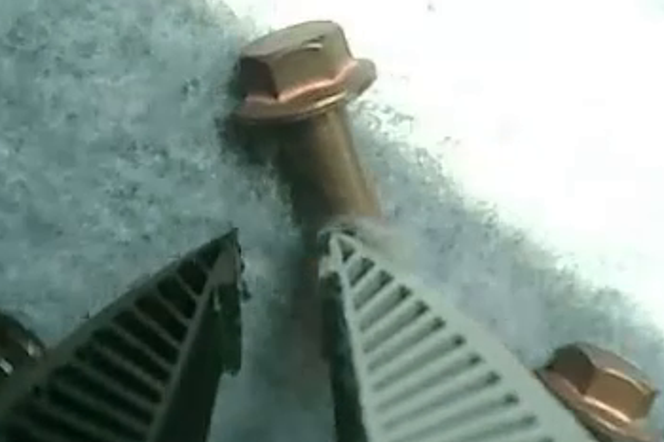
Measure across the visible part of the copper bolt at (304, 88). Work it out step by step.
Physical span ≈ 2.6 cm
Edge pixels: (302, 24), (309, 190)
Span in the image = √((309 - 302)² + (190 - 24)²) = 166 px
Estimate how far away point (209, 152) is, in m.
0.13
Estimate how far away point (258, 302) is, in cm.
13.3
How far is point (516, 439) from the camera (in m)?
0.08
